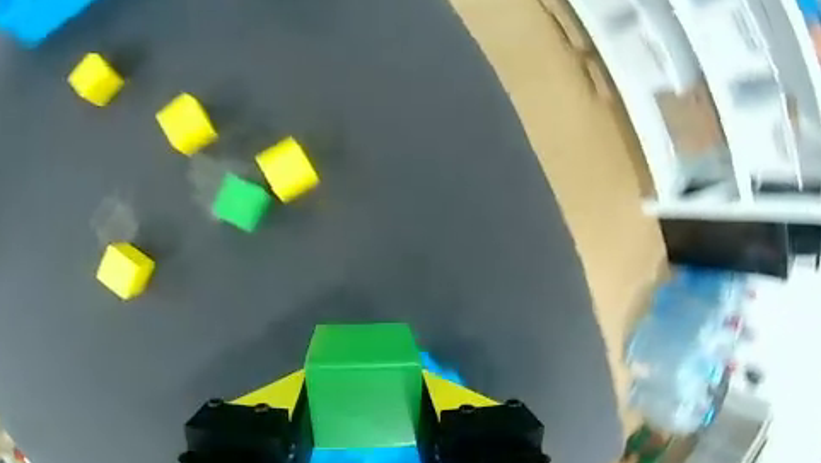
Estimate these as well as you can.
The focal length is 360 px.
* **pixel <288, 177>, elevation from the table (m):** 0.029
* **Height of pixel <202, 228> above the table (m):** 0.000
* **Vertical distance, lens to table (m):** 0.274
